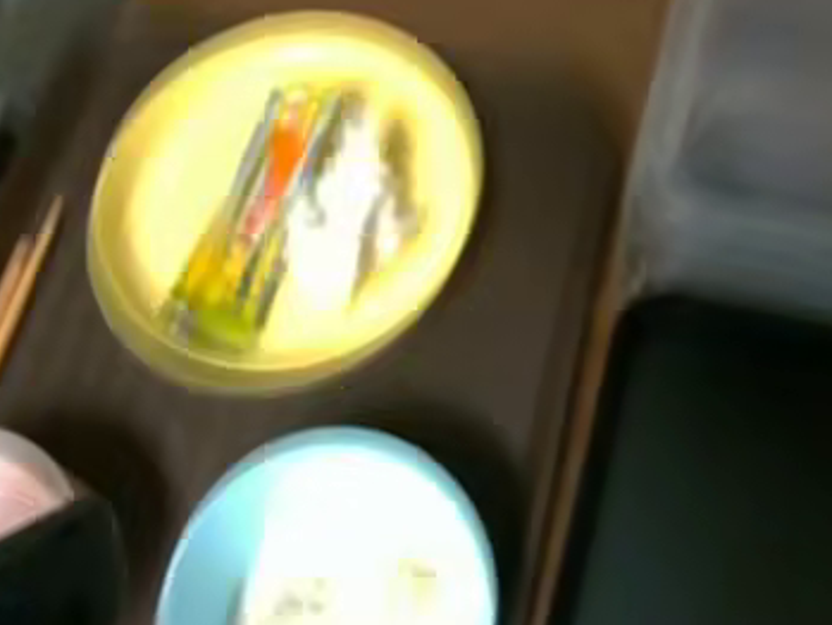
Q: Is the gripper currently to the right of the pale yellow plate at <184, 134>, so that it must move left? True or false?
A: true
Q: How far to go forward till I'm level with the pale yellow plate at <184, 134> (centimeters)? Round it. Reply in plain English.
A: Depth-wise, along the approach, the pale yellow plate at <184, 134> lies in front of the fingers by 31cm.
